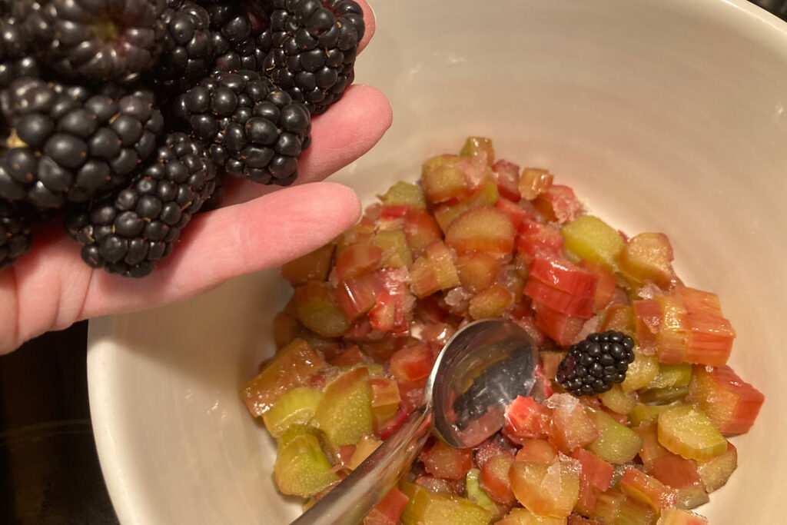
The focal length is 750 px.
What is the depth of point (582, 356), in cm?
20.5
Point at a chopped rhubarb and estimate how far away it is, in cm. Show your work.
Pixel: (725, 399)
Edge pixels: (693, 373), (753, 421)
Span in pixels = sqrt((753 - 693)^2 + (421 - 373)^2) = 77 px
True span: about 2.1 cm
Depth = focal length * true span / span in pixels = 750 * 2.1 / 77 = 20.5 cm
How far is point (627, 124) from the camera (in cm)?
22.6
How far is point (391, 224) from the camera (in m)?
0.236
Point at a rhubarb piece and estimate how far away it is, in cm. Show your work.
Pixel: (281, 375)
Edge pixels: (247, 405), (313, 350)
Span in pixels = sqrt((313 - 247)^2 + (405 - 350)^2) = 86 px
True span: about 2.4 cm
Depth = focal length * true span / span in pixels = 750 * 2.4 / 86 = 20.9 cm
